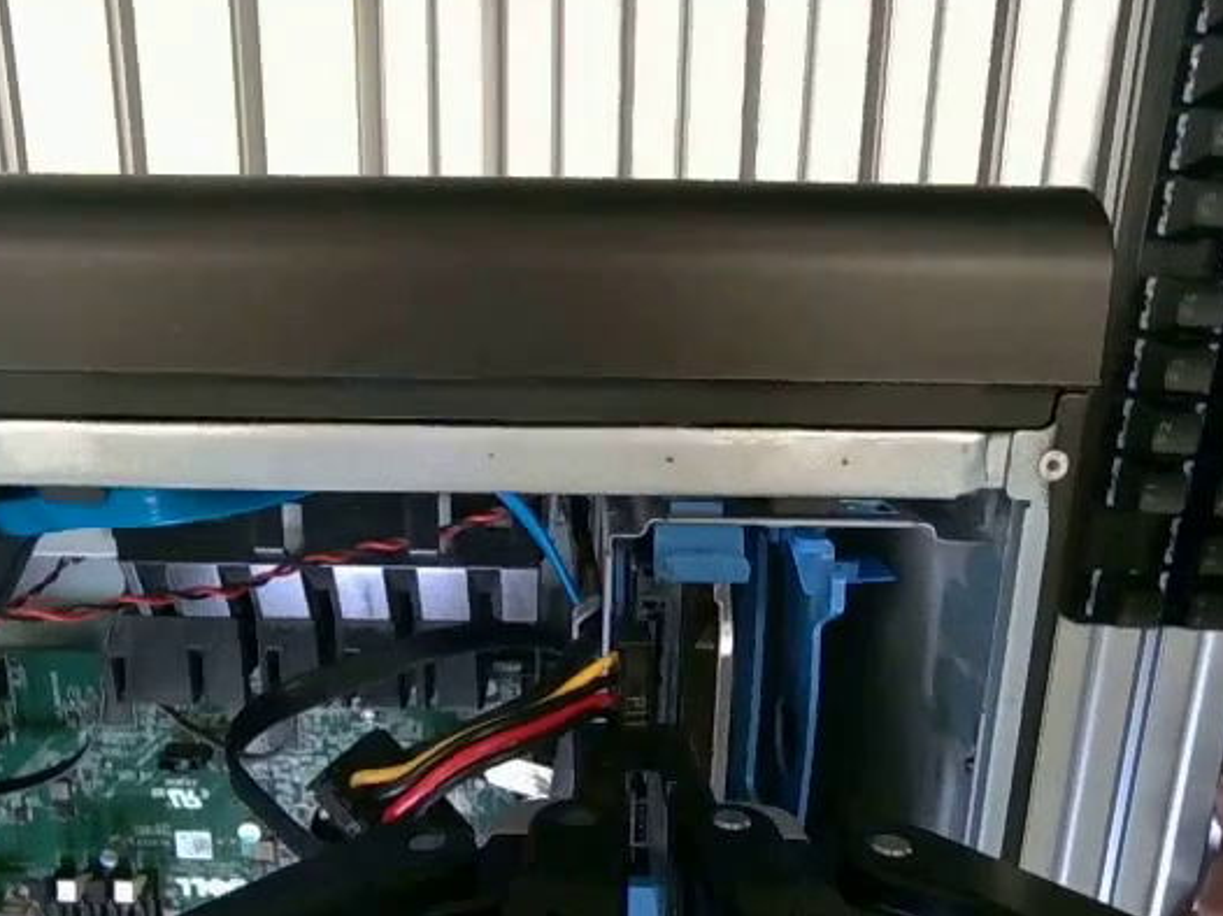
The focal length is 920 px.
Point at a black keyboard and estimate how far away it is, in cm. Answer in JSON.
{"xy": [1198, 496], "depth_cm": 28.8}
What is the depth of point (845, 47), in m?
0.29
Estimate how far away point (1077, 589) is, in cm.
30.9
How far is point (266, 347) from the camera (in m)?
0.14
